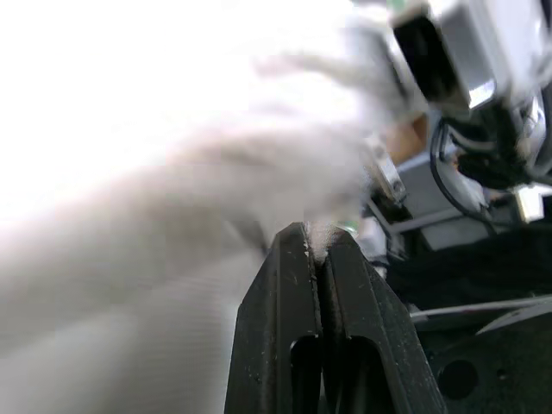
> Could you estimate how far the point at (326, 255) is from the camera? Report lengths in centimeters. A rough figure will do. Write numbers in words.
eight centimetres
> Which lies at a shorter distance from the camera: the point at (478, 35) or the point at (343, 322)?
the point at (343, 322)
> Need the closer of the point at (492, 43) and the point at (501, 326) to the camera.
the point at (492, 43)
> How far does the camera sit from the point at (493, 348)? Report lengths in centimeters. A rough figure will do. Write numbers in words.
twenty-four centimetres
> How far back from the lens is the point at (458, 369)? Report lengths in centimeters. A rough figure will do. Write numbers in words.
twenty-four centimetres
